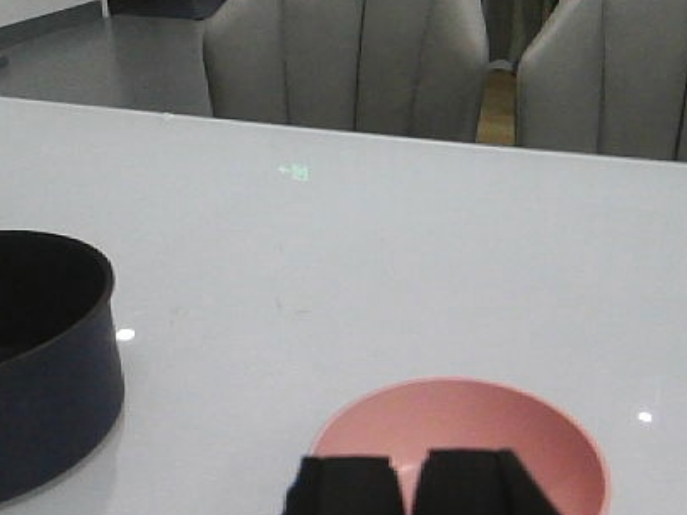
Which of these is closer to the viewer: point (9,299) or point (246,476)? -> Point (246,476)
